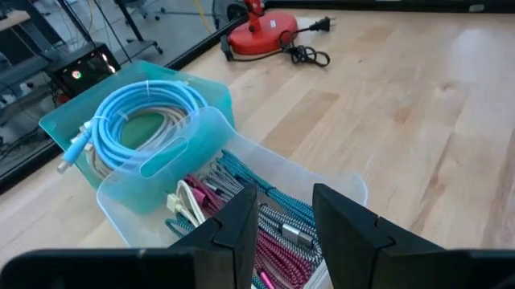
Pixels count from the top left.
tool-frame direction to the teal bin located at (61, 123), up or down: down
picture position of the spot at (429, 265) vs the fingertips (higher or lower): lower
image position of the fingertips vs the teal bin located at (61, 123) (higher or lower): lower
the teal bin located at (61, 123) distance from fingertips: 449 millimeters
